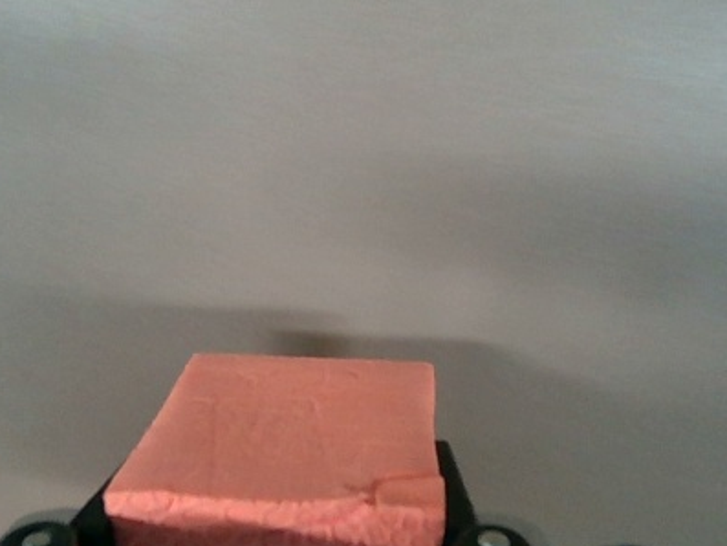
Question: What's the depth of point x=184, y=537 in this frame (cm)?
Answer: 12

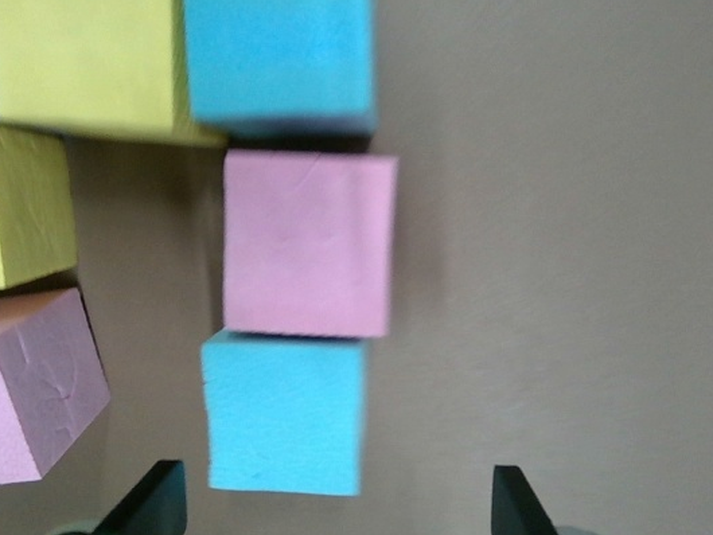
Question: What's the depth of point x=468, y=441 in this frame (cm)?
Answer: 25

